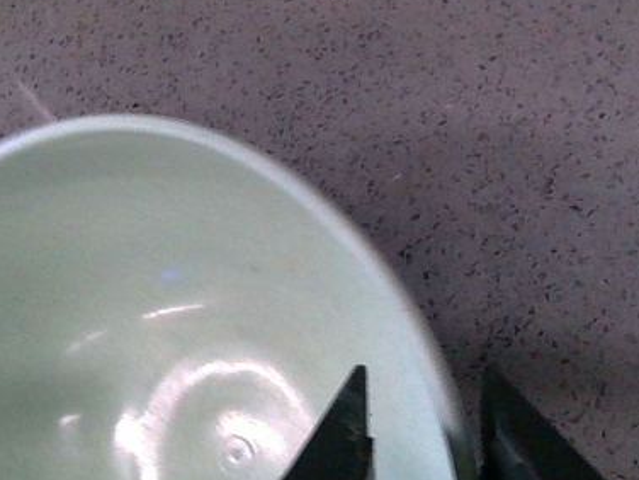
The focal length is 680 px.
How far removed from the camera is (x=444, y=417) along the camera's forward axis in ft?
0.298

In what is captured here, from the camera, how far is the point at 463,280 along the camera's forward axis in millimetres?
187

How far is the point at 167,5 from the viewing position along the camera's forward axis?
0.249 metres

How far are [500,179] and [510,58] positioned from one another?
0.044m

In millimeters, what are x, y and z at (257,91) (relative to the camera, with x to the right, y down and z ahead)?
(-20, -50, 226)

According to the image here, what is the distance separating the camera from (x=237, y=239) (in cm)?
13.9

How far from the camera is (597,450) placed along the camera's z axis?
0.164 metres

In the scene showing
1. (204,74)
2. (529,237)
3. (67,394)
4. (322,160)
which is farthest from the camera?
(204,74)

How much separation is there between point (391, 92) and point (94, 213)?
111 mm

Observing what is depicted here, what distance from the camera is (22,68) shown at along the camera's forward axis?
0.250m

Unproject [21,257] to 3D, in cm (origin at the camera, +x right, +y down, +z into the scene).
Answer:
(-6.2, 0.4, 14.4)

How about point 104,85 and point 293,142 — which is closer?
point 293,142

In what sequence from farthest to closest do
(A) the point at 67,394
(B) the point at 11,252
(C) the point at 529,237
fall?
1. (C) the point at 529,237
2. (A) the point at 67,394
3. (B) the point at 11,252

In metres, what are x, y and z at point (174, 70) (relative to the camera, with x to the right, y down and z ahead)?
(-0.050, -0.059, 0.236)

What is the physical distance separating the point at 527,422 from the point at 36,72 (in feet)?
0.737

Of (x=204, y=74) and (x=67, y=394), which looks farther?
(x=204, y=74)

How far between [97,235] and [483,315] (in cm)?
10.1

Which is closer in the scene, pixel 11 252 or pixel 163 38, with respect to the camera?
pixel 11 252

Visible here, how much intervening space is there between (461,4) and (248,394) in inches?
5.76

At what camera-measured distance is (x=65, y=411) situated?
0.531 ft

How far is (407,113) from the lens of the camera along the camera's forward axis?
0.212m

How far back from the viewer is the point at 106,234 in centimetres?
14.5
